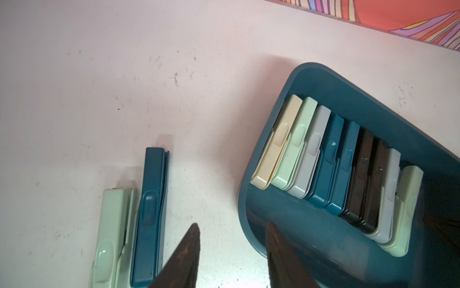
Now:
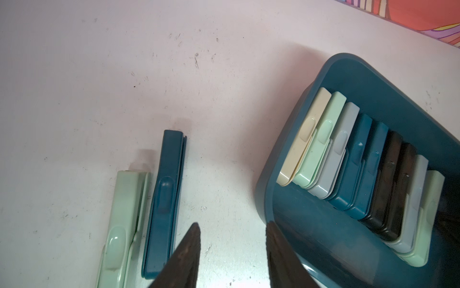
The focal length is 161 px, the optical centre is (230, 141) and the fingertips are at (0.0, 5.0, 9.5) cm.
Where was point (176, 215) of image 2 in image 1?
[161, 226]
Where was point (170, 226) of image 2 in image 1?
[155, 237]
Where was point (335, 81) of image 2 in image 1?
[304, 88]
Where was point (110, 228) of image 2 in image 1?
[98, 243]
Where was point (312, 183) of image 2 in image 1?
[289, 185]
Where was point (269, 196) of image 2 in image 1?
[242, 200]
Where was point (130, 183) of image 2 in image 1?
[115, 200]
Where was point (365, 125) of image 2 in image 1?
[337, 125]
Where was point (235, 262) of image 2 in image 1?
[222, 266]
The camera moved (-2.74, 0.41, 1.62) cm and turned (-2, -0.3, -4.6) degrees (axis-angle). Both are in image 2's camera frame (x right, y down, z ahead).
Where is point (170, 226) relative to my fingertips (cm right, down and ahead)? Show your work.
Same point in image 1: (155, 237)
Lens distortion: small
Corrected for the turn = (155, 237) rotated by (2, 0.3, 4.6) degrees = (150, 223)
Parallax in x = 150 - 170 = -20 px
Pixels from centre = 150 - 230 = -80 px
Depth = (focal length * move right - pixels from centre * move ahead) / parallax = (161 * (-2.74) - (-80) * 1.62) / (-20) = (-441.14 - (-129.6)) / (-20) = -311.54 / (-20) = 15.6 cm
Right of the camera: about -5.8 cm
Down from the camera: about 7.7 cm
From the fingertips = (right, down, depth) - fingertips = (-5.8, 7.7, 15.6) - (0.0, 5.0, 9.5) = (-5.8, 2.7, 6.1) cm
Would closing now pinch that exact spot? no
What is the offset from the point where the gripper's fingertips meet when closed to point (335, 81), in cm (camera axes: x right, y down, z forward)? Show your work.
Same point in image 1: (304, 88)
Lens distortion: small
Corrected for the turn = (304, 88) rotated by (2, 0.3, 4.6) degrees = (310, 88)
Parallax in x = 310 - 335 = -25 px
Pixels from centre = 310 - 230 = 80 px
Depth = (focal length * move right - pixels from centre * move ahead) / parallax = (161 * (-2.74) - 80 * 1.62) / (-25) = (-441.14 - 129.6) / (-25) = -570.74 / (-25) = 22.8 cm
Right of the camera: about 15.0 cm
Down from the camera: about -7.9 cm
From the fingertips = (right, down, depth) - fingertips = (15.0, -7.9, 22.8) - (0.0, 5.0, 9.5) = (15.0, -12.9, 13.3) cm
Would closing now pinch that exact spot? no
